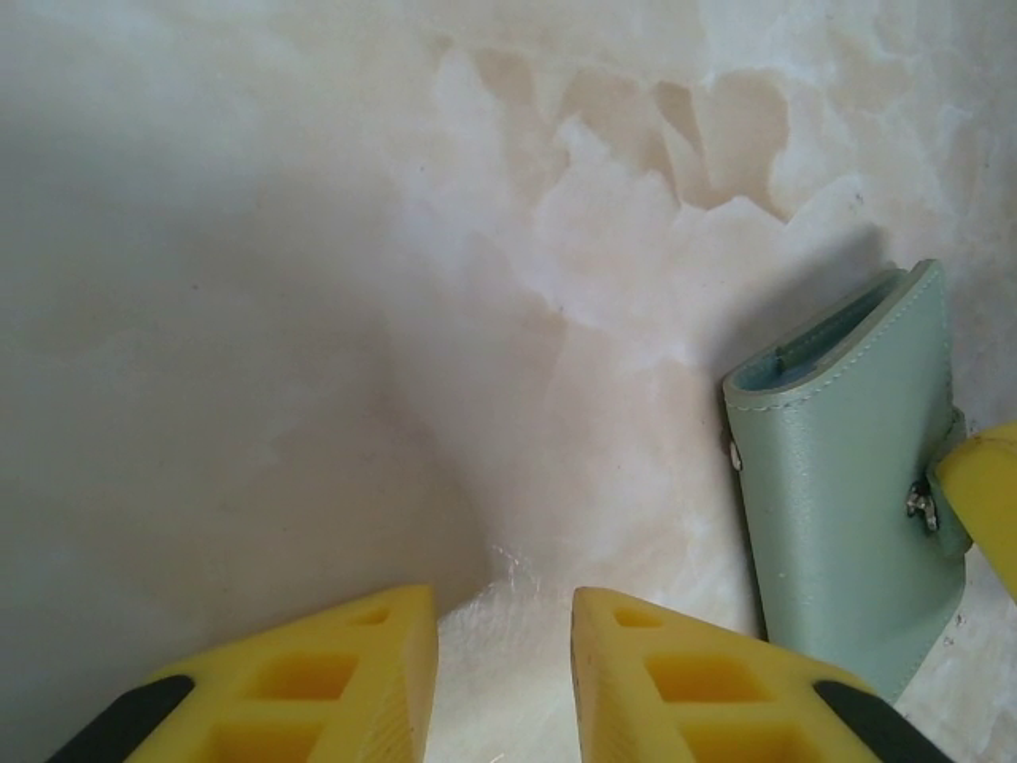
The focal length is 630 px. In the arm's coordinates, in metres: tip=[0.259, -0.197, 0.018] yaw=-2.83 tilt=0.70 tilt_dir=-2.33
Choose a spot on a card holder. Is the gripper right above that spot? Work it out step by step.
Card holder: pixel (842, 417)
Where the gripper would land: (478, 598)
Offset right in the picture: about 0.072 m
Offset up in the picture: about 0.024 m
Picture right, in the arm's axes = (cos(yaw), sin(yaw)) = (cos(-2.83), sin(-2.83)) = (-0.952, -0.307)
Picture up, in the arm's axes = (-sin(yaw), cos(yaw)) = (0.307, -0.952)
Move = offset right * picture right + offset up * picture up = 0.072 * (-0.952, -0.307) + 0.024 * (0.307, -0.952) = (-0.061, -0.045) m
Target = tip + move = (0.259, -0.197) + (-0.061, -0.045) = (0.198, -0.242) m
Distance to move = sqrt((-0.061)^2 + (-0.045)^2) = 0.076 m
Lined up (within 0.02 m)? 0.076 >= 0.02, so no
